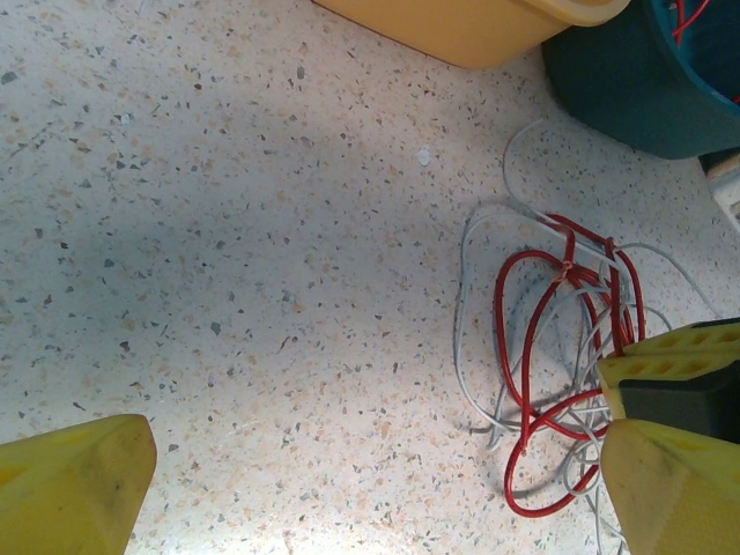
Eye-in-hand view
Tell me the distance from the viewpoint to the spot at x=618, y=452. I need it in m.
~0.087 m
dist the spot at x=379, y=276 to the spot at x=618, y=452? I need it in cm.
~11.3 cm
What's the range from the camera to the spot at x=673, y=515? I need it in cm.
~7.2 cm
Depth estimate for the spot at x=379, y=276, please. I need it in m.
~0.186 m
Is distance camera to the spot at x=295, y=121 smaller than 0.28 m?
yes
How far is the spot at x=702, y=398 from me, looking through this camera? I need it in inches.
~5.0 in
